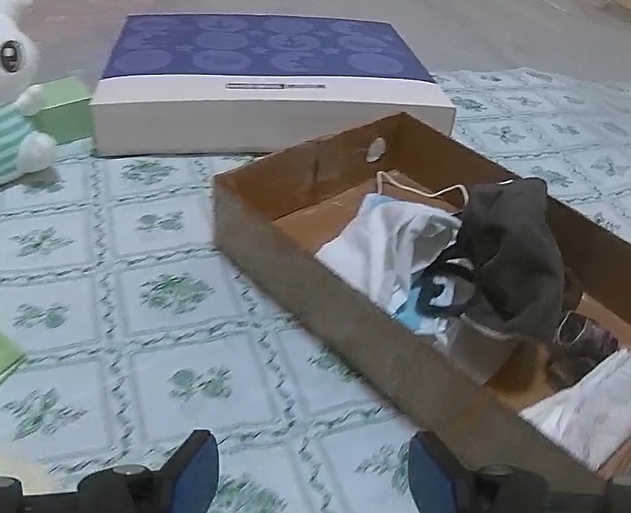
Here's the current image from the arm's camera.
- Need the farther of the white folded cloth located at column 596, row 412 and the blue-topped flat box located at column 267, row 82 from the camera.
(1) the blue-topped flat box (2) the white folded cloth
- (1) the blue-topped flat box
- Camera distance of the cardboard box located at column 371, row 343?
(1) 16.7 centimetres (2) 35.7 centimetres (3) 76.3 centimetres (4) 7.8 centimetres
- (2) 35.7 centimetres
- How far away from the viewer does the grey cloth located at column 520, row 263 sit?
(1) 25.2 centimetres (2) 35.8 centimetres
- (2) 35.8 centimetres
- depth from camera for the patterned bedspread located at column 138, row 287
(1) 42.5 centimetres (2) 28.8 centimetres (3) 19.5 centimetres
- (1) 42.5 centimetres
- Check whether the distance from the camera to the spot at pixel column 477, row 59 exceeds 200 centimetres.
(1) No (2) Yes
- (1) No
